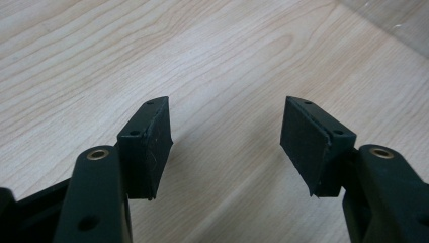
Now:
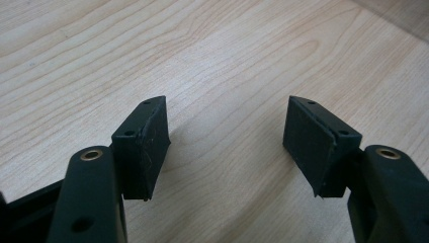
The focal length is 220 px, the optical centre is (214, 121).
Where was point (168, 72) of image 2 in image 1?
[146, 66]
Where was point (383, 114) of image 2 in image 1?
[347, 108]
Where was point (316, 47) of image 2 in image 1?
[289, 42]
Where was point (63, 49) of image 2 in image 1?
[45, 43]
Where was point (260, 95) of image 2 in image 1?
[232, 89]
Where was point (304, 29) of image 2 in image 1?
[279, 24]
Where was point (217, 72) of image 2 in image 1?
[192, 66]
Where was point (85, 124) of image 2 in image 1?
[66, 115]
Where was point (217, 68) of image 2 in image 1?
[192, 62]
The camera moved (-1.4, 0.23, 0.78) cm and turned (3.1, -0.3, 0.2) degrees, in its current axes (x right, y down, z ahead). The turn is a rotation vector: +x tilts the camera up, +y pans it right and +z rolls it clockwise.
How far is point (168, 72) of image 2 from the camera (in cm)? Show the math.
Same point in image 1: (146, 66)
Lens distortion: small
Without the rotation = (146, 66) rotated by (-3.1, 0.3, -0.2) degrees = (148, 79)
Parallax in x = 148 − 168 = -20 px
Pixels from centre = 148 − 214 = -66 px
Depth = (focal length × move right − pixels from centre × move ahead) / parallax = (220 × (-1.4) − (-66) × 0.78) / (-20) = (-308 − (-51.48)) / (-20) = -256.52 / (-20) = 12.8 cm
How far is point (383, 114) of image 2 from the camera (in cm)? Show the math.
Same point in image 1: (347, 108)
Lens distortion: small
Without the rotation = (347, 108) rotated by (-3.1, 0.3, -0.2) degrees = (348, 119)
Parallax in x = 348 − 383 = -35 px
Pixels from centre = 348 − 214 = 134 px
Depth = (focal length × move right − pixels from centre × move ahead) / parallax = (220 × (-1.4) − 134 × 0.78) / (-35) = (-308 − 104.52) / (-35) = -412.52 / (-35) = 11.8 cm
